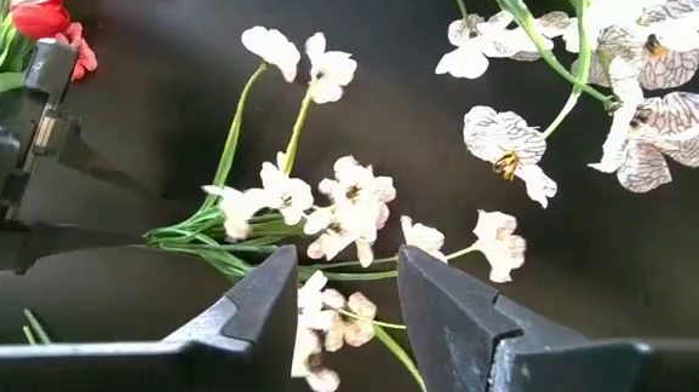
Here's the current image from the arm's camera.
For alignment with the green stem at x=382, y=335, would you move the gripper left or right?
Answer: Right
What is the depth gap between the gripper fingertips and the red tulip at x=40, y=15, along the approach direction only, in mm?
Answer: 249 mm
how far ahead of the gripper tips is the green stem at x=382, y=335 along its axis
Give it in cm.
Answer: 7.6 cm
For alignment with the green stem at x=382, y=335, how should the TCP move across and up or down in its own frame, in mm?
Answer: Right 23 mm, then down 90 mm
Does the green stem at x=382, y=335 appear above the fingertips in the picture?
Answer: No
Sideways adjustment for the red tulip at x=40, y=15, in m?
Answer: Left 0.237 m
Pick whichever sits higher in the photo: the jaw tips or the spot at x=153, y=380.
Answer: The jaw tips
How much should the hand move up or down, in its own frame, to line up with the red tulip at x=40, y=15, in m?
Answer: Up 0.081 m
